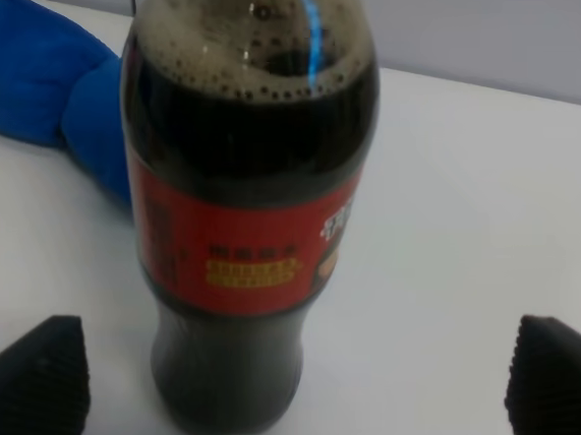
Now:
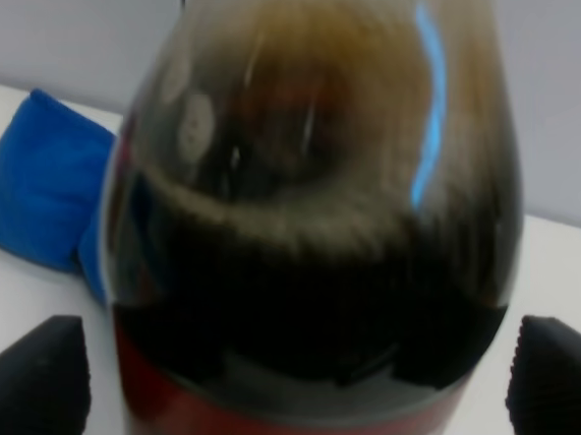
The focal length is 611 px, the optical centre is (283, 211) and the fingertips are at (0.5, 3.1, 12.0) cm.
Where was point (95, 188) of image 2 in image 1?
[68, 72]
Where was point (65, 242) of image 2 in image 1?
[47, 120]
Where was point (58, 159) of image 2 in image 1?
[33, 48]
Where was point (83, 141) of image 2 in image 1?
[52, 32]
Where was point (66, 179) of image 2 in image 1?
[42, 66]
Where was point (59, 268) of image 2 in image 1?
[43, 144]
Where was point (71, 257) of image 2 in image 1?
[55, 133]
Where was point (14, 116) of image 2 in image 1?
out of view
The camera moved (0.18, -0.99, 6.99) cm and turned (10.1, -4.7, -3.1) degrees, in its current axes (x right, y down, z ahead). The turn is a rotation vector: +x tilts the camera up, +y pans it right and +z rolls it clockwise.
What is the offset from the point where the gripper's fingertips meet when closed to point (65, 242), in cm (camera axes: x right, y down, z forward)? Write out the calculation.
Match in image 1: (47, 120)
Lens distortion: small
With the camera's turn undone = (47, 120) rotated by (-10.1, 4.7, 3.1) degrees = (108, 219)
Shift in x = 108 − 65 = 43 px
Pixels from centre = 108 − 283 = -175 px
Depth = (focal length × move right − pixels from centre × move ahead) / shift = (611 × 0.18 − (-175) × 6.99) / 43 = (109.98 − (-1223.25)) / 43 = 1333.23 / 43 = 31.0 cm
Right of the camera = (x − centre x) × depth / focal length = (65 − 283) × 31.0 / 611 = -11.1 cm
Down from the camera = (y − centre y) × depth / focal length = (242 − 211) × 31.0 / 611 = 1.6 cm
Offset = (right, down, depth) − fingertips = (-11.1, 1.6, 31.0) − (0.5, 3.1, 12.0) = (-11.6, -1.5, 19.0) cm
Between the fingers? no
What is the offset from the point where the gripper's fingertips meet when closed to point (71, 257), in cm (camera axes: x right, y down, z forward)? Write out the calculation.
Match in image 1: (55, 133)
Lens distortion: small
With the camera's turn undone = (55, 133) rotated by (-10.1, 4.7, 3.1) degrees = (114, 231)
Shift in x = 114 − 71 = 43 px
Pixels from centre = 114 − 283 = -169 px
Depth = (focal length × move right − pixels from centre × move ahead) / shift = (611 × 0.18 − (-169) × 6.99) / 43 = (109.98 − (-1181.31)) / 43 = 1291.29 / 43 = 30.0 cm
Right of the camera = (x − centre x) × depth / focal length = (71 − 283) × 30.0 / 611 = -10.4 cm
Down from the camera = (y − centre y) × depth / focal length = (257 − 211) × 30.0 / 611 = 2.3 cm
Offset = (right, down, depth) − fingertips = (-10.4, 2.3, 30.0) − (0.5, 3.1, 12.0) = (-10.9, -0.8, 18.0) cm
Between the fingers? no
